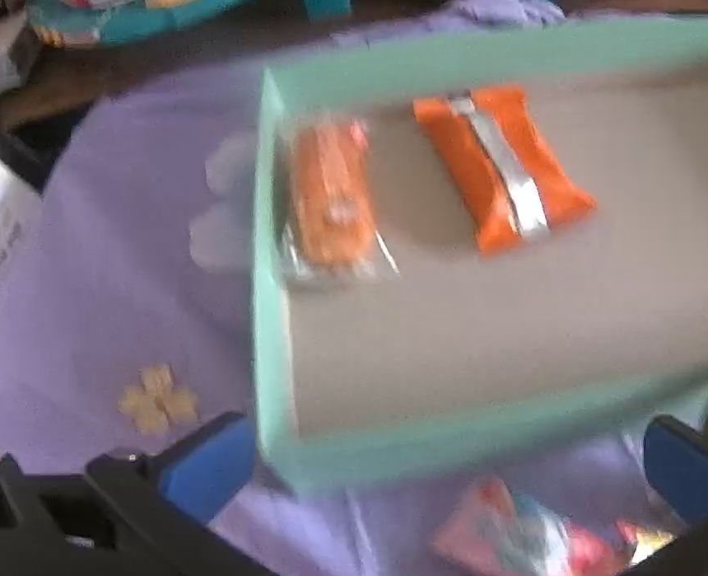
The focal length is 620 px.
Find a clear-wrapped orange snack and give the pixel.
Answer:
(329, 203)

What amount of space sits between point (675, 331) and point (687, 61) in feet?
0.694

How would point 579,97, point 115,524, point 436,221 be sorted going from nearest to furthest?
point 115,524, point 436,221, point 579,97

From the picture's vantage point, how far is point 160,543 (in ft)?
0.240

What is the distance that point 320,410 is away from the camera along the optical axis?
0.275 meters

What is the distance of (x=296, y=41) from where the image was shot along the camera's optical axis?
0.450 meters

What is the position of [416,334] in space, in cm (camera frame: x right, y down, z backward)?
(3.0, 2.2, -28.9)

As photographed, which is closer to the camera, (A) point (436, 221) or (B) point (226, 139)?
(A) point (436, 221)

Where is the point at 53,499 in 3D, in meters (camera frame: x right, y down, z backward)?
(-0.049, 0.033, -0.085)

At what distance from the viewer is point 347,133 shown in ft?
1.093

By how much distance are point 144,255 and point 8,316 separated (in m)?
0.100

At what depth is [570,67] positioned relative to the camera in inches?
14.18

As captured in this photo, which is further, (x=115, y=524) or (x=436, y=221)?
(x=436, y=221)

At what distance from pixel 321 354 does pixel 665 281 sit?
0.177 meters

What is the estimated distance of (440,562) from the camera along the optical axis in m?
0.228

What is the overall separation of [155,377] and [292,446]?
118mm

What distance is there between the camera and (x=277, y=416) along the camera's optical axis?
0.243 metres

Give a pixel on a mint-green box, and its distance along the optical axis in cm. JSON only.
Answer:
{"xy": [269, 253], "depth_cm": 28.1}

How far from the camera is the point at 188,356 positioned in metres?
0.303
